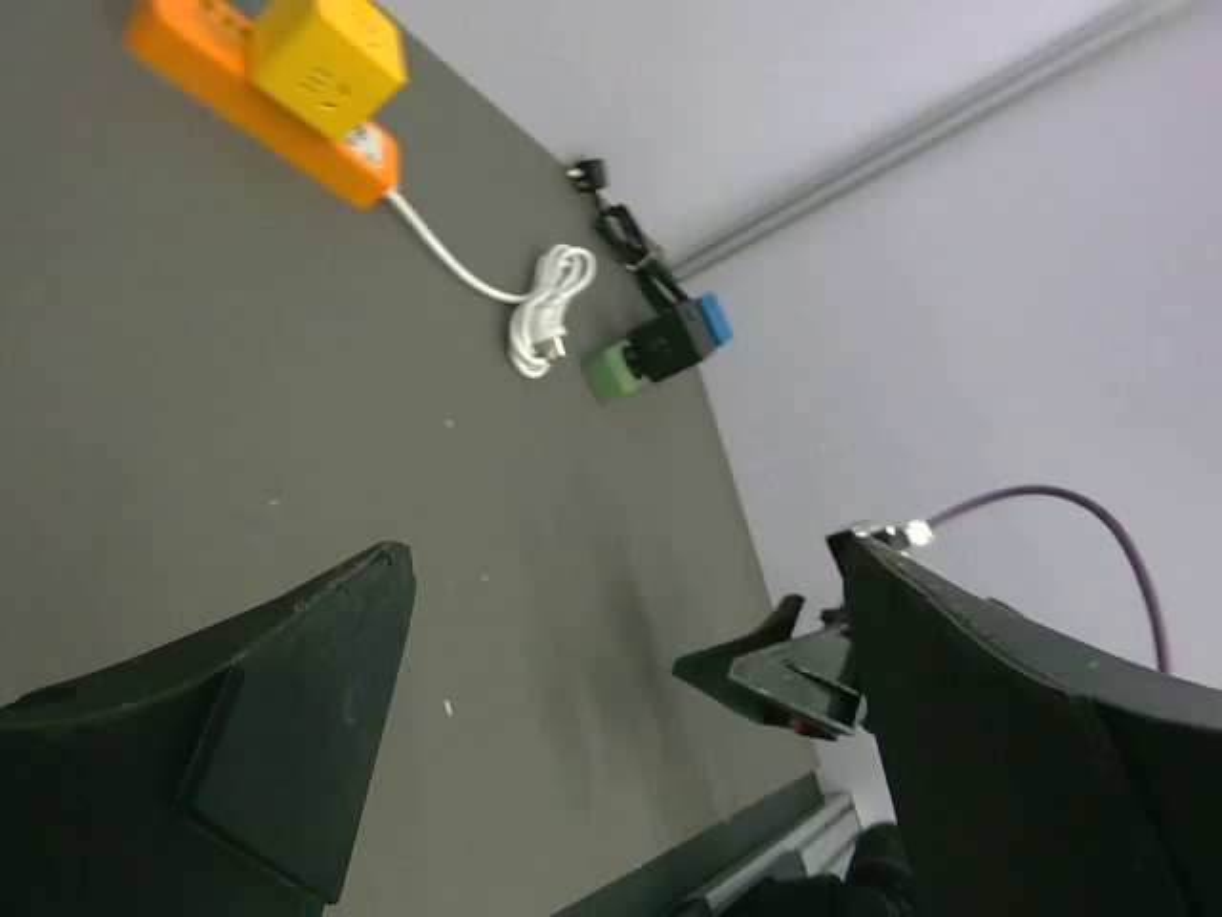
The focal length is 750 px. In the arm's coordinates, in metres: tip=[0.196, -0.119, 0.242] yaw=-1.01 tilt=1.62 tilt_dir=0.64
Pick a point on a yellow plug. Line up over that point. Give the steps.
Yellow plug: pixel (325, 56)
Going straight down, the gripper lands at: (61, 804)
Offset right in the picture ≈ -0.093 m (measured in the arm's xy plane; from this camera angle, the point appears right of the landing spot)
Offset up in the picture ≈ 0.342 m
Picture right, in the arm's axes = (cos(yaw), sin(yaw)) = (cos(-1.01), sin(-1.01)) = (0.532, -0.847)
Picture up, in the arm's axes = (-sin(yaw), cos(yaw)) = (0.847, 0.532)
Move = offset right * picture right + offset up * picture up = -0.093 * (0.532, -0.847) + 0.342 * (0.847, 0.532) = (0.240, 0.261) m
Target = tip + move = (0.196, -0.119) + (0.240, 0.261) = (0.436, 0.142) m
Distance to move = sqrt(0.240^2 + 0.261^2) = 0.355 m
Lined up before the move (within 0.02 m)? 0.355 >= 0.02, so no
